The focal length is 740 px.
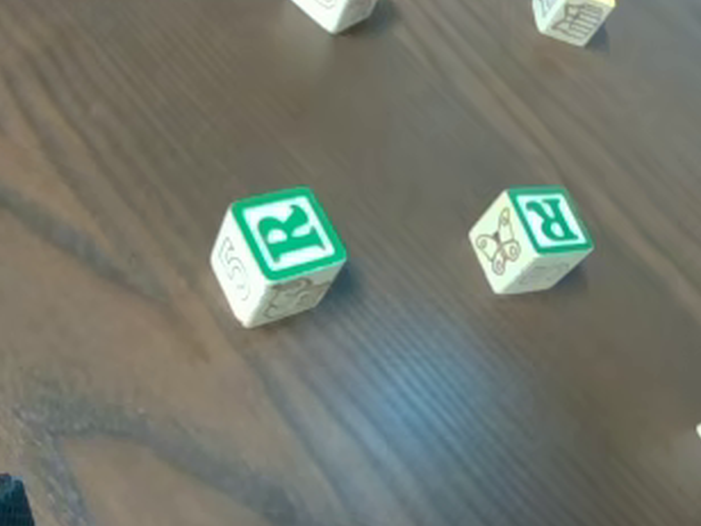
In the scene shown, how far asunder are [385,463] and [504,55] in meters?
0.23

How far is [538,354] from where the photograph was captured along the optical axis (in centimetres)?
27.6

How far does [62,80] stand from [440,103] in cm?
15.9

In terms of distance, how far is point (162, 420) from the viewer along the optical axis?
0.705 feet

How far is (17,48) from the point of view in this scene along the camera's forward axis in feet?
0.88

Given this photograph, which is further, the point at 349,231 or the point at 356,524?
the point at 349,231

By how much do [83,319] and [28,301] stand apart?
0.02 m

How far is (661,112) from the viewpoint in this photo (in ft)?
1.30

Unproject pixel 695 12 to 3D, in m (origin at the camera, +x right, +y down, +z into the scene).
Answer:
(0.229, -0.166, 0.477)

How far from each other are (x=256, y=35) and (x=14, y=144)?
0.374 feet

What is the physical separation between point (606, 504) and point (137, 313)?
0.555 feet

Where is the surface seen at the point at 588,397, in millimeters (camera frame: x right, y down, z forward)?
(89, 50, 273)

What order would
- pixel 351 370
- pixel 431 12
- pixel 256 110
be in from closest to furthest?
pixel 351 370
pixel 256 110
pixel 431 12

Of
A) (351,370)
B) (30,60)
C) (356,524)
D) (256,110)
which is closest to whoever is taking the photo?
(356,524)

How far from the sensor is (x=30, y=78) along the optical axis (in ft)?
0.86

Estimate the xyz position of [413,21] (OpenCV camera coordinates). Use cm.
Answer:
(3.1, -11.8, 36.0)

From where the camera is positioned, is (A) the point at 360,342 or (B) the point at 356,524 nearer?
(B) the point at 356,524

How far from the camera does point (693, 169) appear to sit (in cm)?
37.8

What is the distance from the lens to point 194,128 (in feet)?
0.91

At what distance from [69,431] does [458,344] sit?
13.2 cm

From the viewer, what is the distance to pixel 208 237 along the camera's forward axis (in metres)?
0.25

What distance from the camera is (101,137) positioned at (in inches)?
10.25

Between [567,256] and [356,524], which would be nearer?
[356,524]
